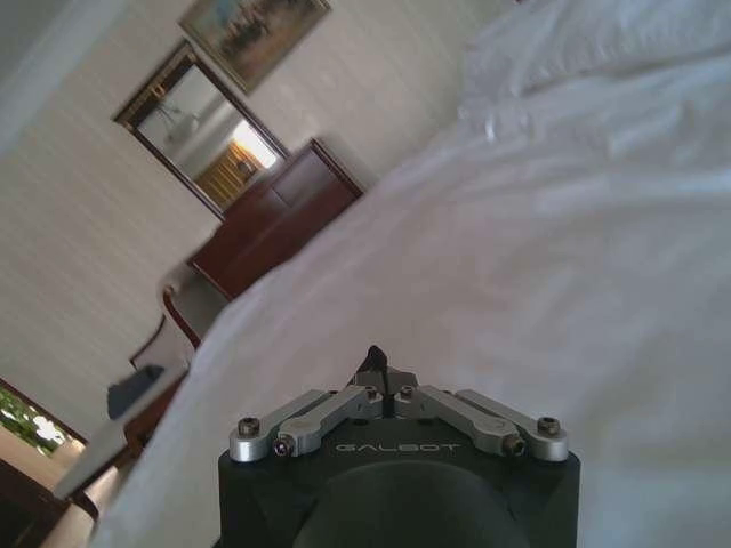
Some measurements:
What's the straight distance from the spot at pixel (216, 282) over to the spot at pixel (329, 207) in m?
0.90
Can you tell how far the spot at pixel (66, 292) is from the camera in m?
3.39
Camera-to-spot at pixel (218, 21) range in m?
2.83
